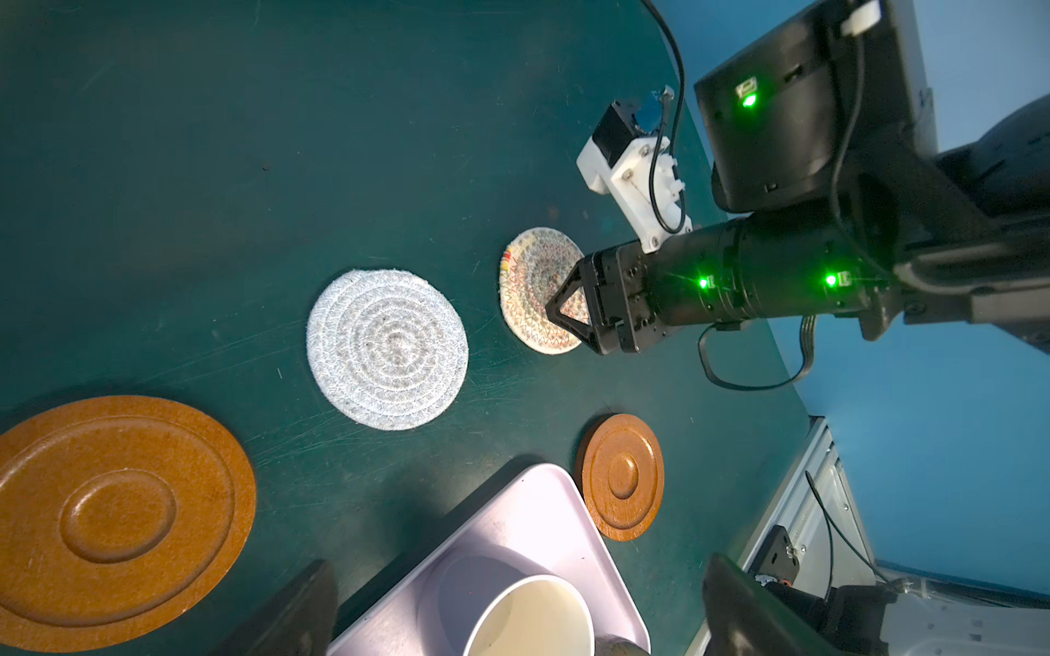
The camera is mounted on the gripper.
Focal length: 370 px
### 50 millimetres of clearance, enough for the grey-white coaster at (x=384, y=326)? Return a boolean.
false

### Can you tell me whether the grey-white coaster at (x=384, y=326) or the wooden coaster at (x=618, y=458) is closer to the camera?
grey-white coaster

